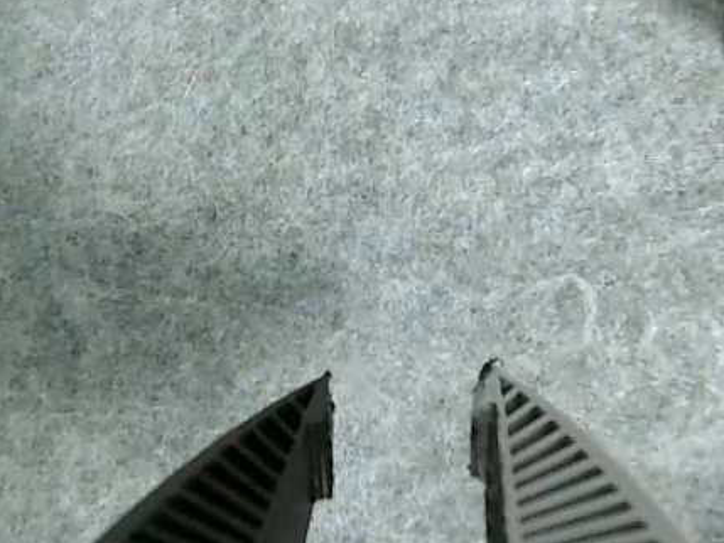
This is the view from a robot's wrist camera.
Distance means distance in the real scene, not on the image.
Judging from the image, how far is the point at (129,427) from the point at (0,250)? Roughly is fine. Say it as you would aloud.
fifty-two millimetres

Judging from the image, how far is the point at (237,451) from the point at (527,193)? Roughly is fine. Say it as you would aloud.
ninety millimetres

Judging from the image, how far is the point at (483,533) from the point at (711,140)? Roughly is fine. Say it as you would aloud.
ninety-seven millimetres

